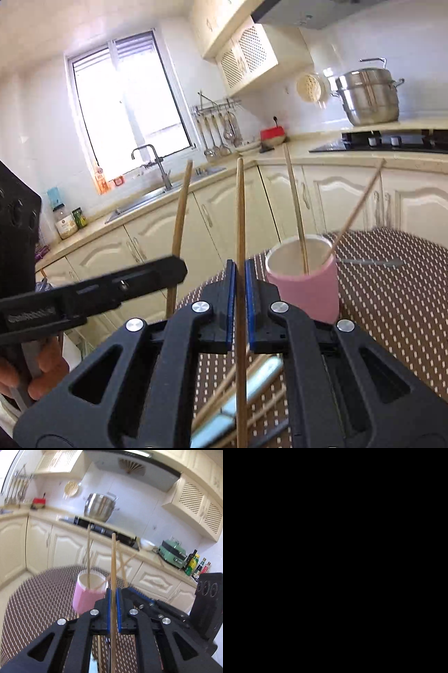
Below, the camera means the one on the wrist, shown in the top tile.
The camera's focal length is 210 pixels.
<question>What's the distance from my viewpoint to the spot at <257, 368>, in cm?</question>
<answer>21.7 cm</answer>
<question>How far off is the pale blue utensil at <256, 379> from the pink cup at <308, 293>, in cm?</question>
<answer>12.2 cm</answer>
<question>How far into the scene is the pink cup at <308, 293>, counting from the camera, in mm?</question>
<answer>208 mm</answer>
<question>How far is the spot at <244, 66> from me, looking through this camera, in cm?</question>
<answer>127.0 cm</answer>
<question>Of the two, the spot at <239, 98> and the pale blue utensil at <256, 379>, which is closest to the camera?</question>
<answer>the pale blue utensil at <256, 379></answer>
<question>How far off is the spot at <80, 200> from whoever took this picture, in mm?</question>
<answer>1443 mm</answer>
